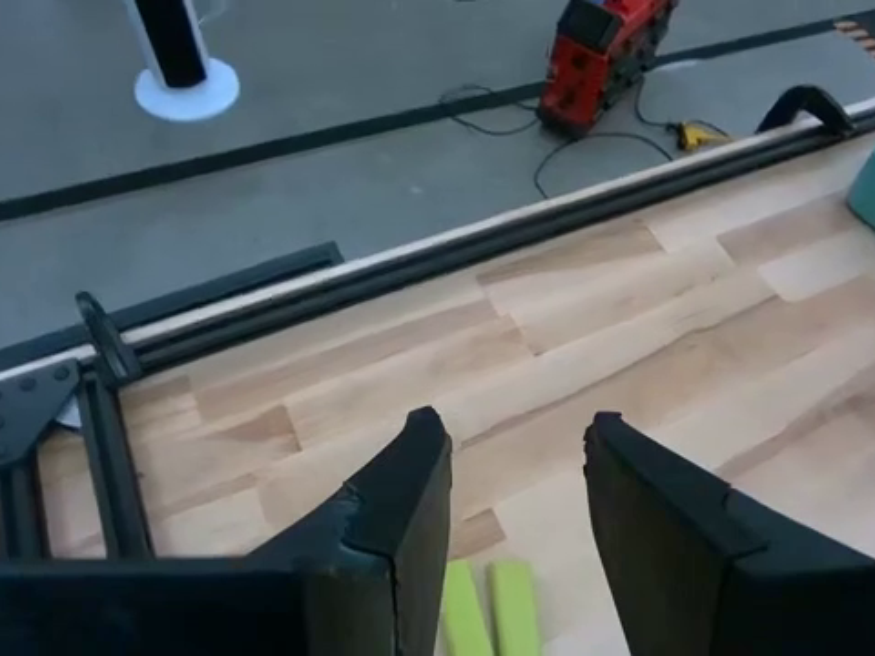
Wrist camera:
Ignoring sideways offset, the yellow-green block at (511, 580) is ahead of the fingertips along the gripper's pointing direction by 193 millimeters.
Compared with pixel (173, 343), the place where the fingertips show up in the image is lower.
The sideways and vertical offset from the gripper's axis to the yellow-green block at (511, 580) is 17 millimeters to the right and 211 millimeters down.
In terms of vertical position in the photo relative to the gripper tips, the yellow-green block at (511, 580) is further down.
